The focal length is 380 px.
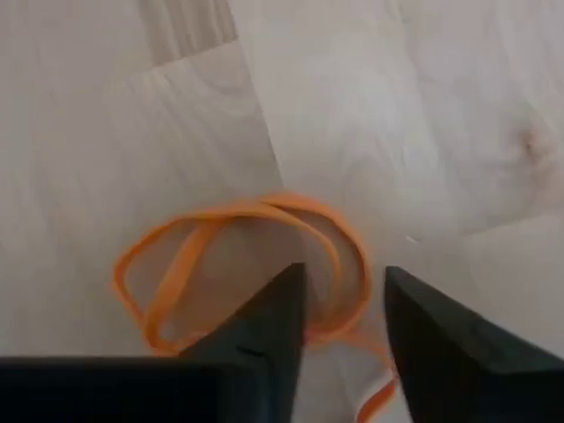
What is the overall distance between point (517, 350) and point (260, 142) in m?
0.085

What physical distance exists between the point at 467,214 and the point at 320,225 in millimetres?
44

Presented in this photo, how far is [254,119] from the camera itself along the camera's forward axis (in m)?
0.116

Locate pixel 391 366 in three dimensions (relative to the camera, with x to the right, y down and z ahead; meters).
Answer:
(0.034, 0.048, 0.115)

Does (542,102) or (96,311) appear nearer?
(542,102)

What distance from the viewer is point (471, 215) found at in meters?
0.109

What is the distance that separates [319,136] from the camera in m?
0.114

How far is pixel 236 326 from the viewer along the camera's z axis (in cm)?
6.9

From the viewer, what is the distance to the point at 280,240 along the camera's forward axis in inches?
4.63

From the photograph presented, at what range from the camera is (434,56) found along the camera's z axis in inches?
4.26

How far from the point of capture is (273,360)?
6.3cm

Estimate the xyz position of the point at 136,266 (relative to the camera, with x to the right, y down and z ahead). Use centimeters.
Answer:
(-4.6, 1.7, 12.4)

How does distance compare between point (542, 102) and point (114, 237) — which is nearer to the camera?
point (542, 102)

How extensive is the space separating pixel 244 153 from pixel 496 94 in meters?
0.076

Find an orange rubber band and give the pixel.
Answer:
(233, 270)

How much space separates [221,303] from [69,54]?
0.296 feet

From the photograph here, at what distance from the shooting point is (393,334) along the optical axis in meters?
0.095
